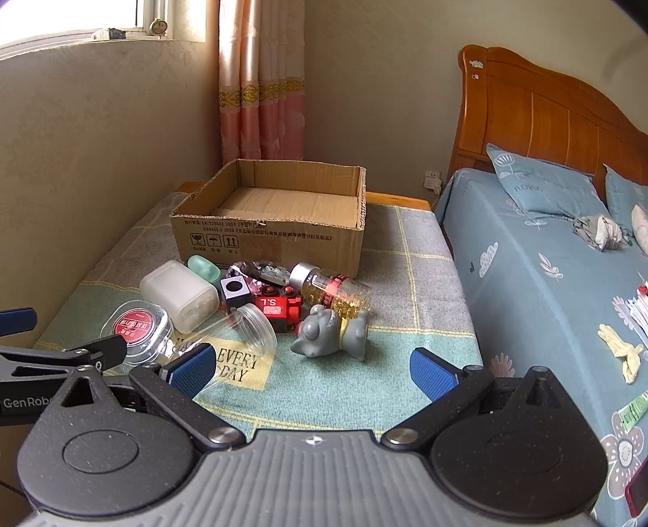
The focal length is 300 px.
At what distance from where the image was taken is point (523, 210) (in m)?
0.886

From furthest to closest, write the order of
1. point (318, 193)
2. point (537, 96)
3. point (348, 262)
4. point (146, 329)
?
point (537, 96) > point (318, 193) > point (348, 262) > point (146, 329)

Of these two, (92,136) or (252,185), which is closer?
(92,136)

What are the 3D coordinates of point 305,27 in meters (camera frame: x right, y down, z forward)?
(-0.043, -1.141, 1.019)

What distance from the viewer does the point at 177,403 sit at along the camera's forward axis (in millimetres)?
67

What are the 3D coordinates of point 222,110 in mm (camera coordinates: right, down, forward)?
(-253, -457, 706)

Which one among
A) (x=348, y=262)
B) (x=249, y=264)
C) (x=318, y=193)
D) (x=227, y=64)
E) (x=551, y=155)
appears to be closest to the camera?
(x=249, y=264)

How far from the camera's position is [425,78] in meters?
1.110

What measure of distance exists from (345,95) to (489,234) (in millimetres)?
908

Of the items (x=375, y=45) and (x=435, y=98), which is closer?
(x=375, y=45)

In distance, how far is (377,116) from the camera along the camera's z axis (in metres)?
1.272

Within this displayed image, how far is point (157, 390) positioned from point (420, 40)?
153.7 cm

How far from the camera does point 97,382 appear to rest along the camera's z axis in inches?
2.75

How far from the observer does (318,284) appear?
32.9 centimetres

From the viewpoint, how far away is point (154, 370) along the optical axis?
0.087 meters

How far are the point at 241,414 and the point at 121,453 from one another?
0.733 feet

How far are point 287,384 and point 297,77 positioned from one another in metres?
1.098

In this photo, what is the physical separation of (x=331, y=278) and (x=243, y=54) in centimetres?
68.0

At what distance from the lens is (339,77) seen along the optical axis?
1.171 meters

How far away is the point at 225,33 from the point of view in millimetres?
566

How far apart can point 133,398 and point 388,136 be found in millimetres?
1506

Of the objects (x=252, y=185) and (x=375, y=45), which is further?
(x=375, y=45)

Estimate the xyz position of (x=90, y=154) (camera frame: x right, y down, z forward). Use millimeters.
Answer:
(-357, -197, 350)
